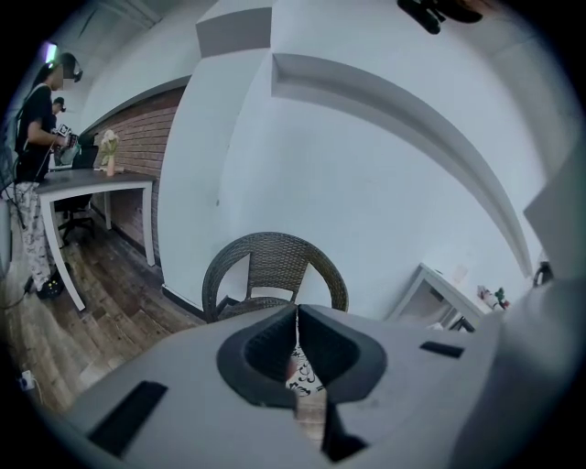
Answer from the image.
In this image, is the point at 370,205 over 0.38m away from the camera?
Yes

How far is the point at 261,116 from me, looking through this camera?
0.530m

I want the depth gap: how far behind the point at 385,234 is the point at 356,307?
0.136m

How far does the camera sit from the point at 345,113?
0.506m

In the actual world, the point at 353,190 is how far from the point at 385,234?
0.280m

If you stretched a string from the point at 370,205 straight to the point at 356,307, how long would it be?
0.628m

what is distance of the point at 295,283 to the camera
0.648m

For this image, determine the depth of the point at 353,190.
0.605m

